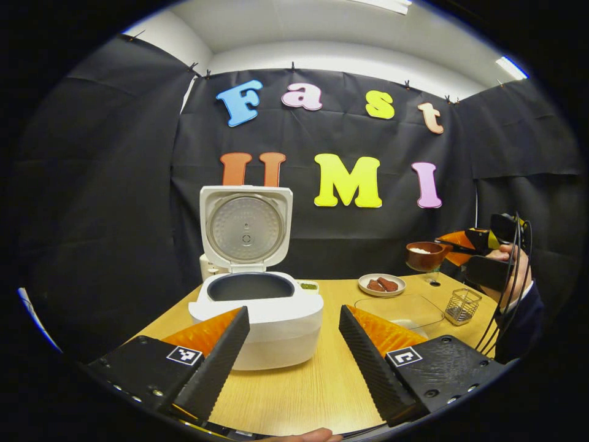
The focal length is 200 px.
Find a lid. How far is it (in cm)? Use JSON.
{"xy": [244, 210], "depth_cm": 45.6}
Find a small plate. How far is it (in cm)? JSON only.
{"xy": [364, 280], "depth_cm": 74.8}
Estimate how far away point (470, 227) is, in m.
0.797
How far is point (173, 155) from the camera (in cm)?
79.2
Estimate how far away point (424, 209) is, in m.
0.859
